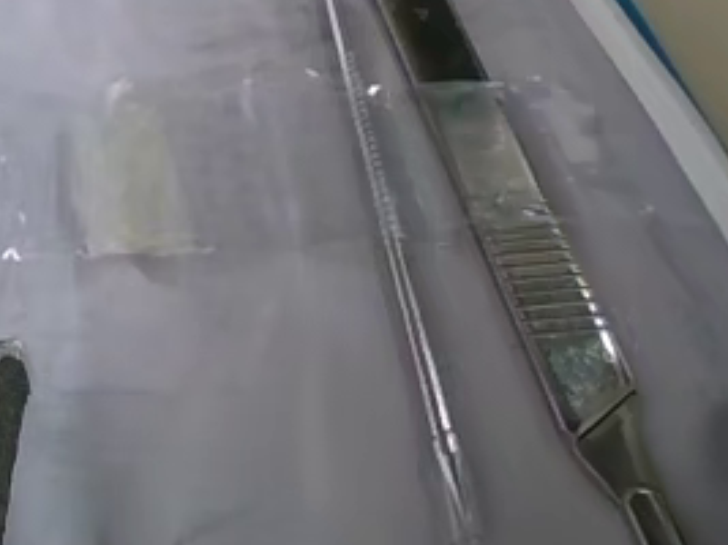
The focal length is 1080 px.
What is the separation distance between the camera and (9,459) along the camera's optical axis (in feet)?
0.302

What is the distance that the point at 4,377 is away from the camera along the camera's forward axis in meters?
0.092

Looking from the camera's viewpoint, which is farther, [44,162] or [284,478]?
[44,162]

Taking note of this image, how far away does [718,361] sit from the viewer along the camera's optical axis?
0.107 meters

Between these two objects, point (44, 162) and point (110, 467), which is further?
point (44, 162)

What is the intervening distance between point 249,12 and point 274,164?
3.1 cm

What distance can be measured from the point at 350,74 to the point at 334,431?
0.170ft

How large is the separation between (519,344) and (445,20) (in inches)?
2.18

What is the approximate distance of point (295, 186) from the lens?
0.396ft

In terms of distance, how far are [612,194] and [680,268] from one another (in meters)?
0.013

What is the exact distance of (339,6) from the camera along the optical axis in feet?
0.476

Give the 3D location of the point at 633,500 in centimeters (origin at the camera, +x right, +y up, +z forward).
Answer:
(2.4, -2.0, 9.7)

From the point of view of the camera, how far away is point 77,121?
12.6 cm

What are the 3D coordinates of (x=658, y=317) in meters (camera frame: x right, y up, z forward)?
(0.030, -0.005, 0.111)

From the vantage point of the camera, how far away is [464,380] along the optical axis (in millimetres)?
105

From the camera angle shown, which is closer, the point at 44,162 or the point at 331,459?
the point at 331,459

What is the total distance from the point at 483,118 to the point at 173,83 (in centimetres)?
3.8

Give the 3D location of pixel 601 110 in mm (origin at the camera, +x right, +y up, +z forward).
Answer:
(29, 20, 134)

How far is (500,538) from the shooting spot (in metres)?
0.093

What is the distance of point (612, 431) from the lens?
10.1cm
